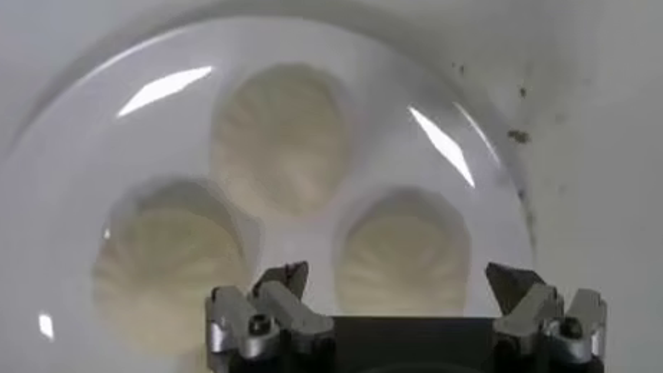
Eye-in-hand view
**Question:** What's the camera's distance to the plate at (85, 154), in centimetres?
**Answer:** around 25.8 centimetres

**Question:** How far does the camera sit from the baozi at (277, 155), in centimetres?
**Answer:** around 27.9 centimetres

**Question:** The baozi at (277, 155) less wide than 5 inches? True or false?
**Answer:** true

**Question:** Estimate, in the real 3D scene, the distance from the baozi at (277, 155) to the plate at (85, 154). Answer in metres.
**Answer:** around 0.105 metres

